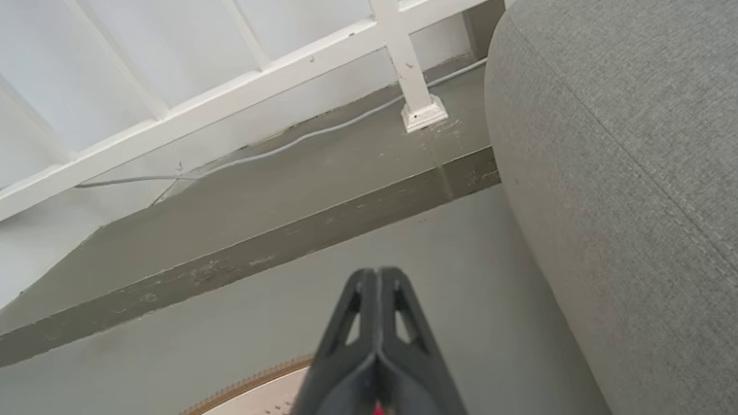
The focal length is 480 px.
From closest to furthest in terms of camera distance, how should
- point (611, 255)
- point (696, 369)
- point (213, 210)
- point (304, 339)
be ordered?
point (696, 369) → point (611, 255) → point (304, 339) → point (213, 210)

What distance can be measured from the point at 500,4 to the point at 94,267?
3.039 feet

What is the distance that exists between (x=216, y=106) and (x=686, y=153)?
0.686 meters

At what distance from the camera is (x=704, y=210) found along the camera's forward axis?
0.212 m

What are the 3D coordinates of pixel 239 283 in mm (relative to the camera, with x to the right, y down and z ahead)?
(-225, 132, 820)

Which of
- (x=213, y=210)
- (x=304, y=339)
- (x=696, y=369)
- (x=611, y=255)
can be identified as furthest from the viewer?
(x=213, y=210)

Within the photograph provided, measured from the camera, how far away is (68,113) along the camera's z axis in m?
0.970

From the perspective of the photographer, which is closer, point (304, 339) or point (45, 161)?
point (304, 339)

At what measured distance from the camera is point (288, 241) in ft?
2.585

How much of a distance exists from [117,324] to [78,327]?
0.076 meters

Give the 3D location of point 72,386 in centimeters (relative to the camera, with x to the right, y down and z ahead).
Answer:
(-51.8, 31.2, 79.1)

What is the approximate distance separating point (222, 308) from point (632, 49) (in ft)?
2.278

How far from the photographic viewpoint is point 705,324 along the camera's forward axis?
0.651ft

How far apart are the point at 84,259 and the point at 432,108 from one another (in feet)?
2.495

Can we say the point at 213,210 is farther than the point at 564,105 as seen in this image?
Yes

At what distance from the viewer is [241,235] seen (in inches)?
31.32

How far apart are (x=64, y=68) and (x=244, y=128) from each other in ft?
1.191

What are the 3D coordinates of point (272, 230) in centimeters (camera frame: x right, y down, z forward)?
(-15.6, 3.8, 77.4)

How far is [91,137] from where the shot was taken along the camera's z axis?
3.292 feet

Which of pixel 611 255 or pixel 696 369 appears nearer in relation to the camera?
pixel 696 369

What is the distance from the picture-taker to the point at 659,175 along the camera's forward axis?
23.8cm

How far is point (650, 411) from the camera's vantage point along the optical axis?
9.73 inches

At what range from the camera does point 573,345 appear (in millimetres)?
512
